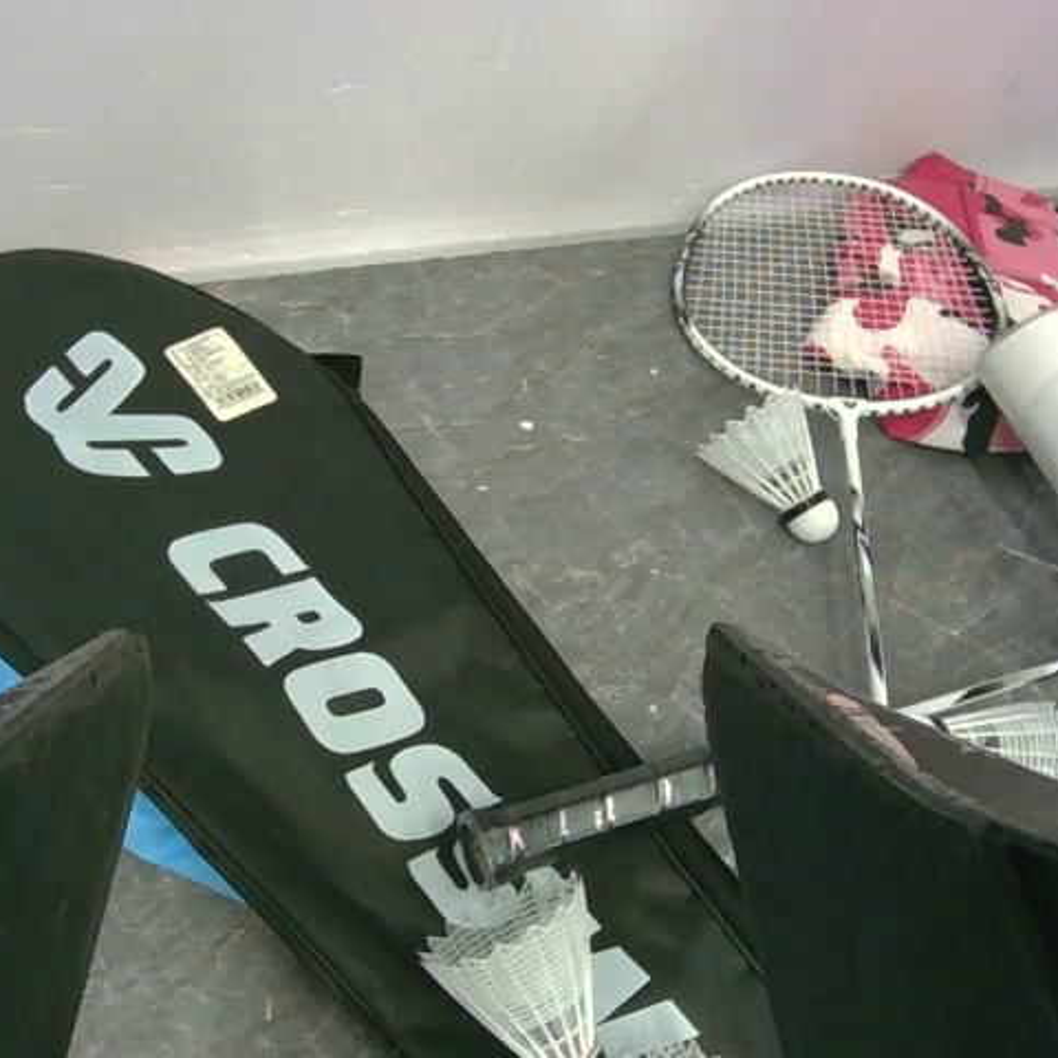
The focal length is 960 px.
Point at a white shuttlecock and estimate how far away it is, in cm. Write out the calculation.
Position in the image: (508, 959)
Edges: (429, 973), (590, 961)
Span in the image = √((590 − 429)² + (973 − 961)²) = 161 px
Actual span ≈ 5.6 cm
Depth = focal length × actual span ÷ span in the image = 960 × 5.6 ÷ 161 = 33.4 cm
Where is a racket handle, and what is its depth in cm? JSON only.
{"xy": [514, 832], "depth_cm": 35.5}
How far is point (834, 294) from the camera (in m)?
0.621
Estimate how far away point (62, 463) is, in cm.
43.7
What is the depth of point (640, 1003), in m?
0.361
